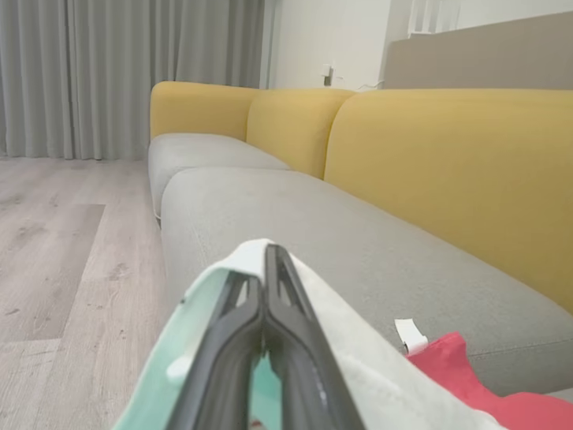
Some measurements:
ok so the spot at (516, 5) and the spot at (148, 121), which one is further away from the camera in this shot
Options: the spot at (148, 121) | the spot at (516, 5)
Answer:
the spot at (148, 121)
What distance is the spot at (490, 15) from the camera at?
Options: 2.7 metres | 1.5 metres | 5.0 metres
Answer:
1.5 metres
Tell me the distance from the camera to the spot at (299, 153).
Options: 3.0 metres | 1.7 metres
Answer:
1.7 metres
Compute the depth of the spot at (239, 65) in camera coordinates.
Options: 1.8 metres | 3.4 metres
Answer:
3.4 metres
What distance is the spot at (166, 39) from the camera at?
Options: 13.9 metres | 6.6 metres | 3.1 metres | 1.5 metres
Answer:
3.1 metres
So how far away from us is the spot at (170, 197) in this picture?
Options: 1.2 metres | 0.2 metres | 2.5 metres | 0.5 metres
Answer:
1.2 metres
